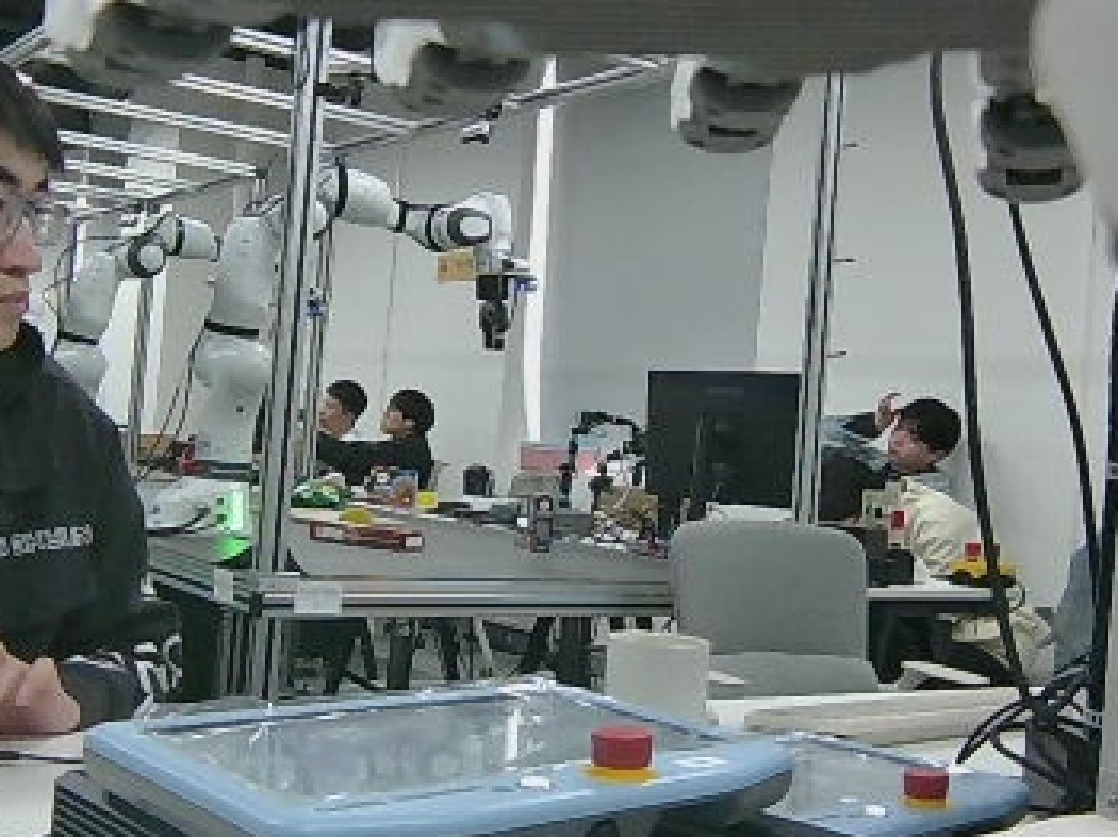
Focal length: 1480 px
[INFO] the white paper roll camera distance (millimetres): 1166
